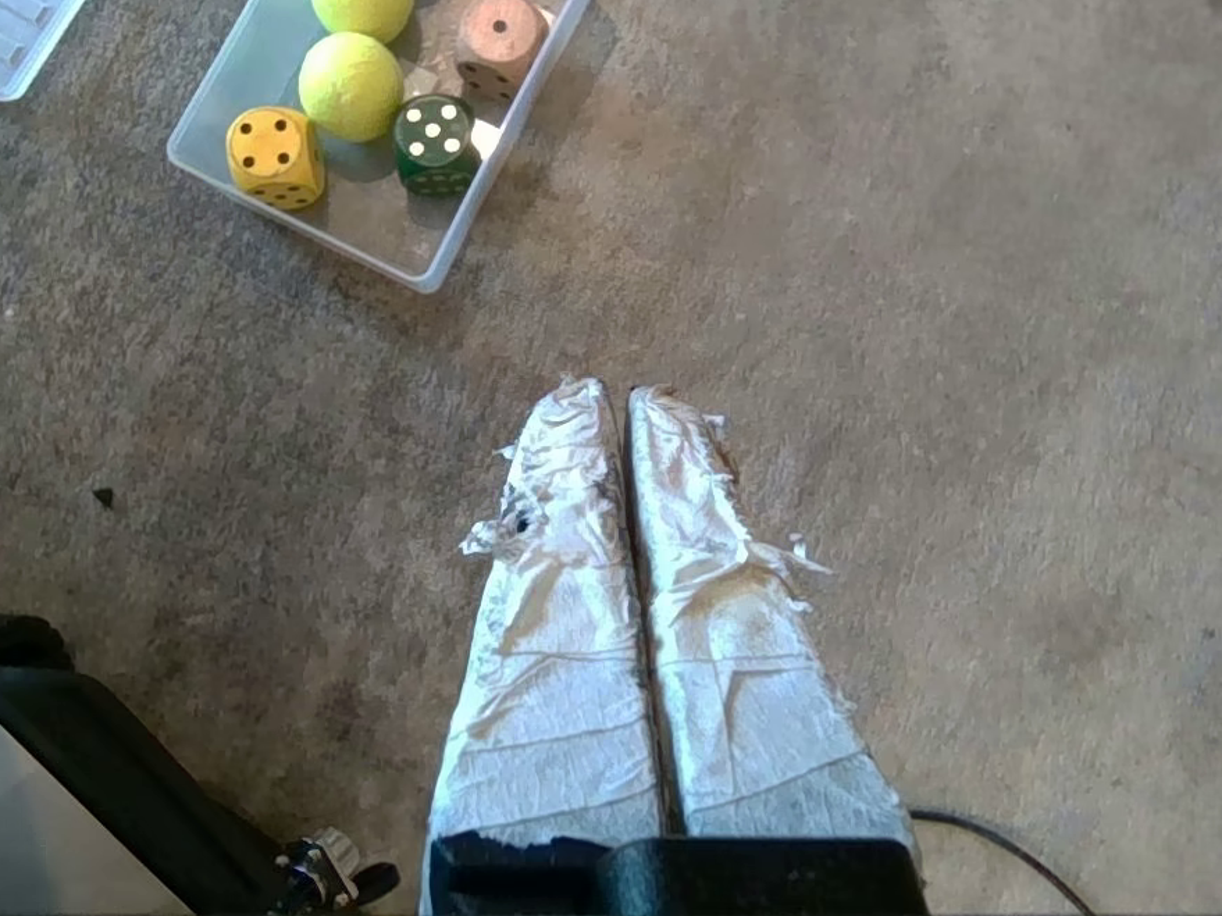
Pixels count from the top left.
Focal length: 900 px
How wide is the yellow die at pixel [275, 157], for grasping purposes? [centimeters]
5.7 centimeters wide.
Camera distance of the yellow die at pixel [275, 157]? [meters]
About 0.556 meters from the camera.
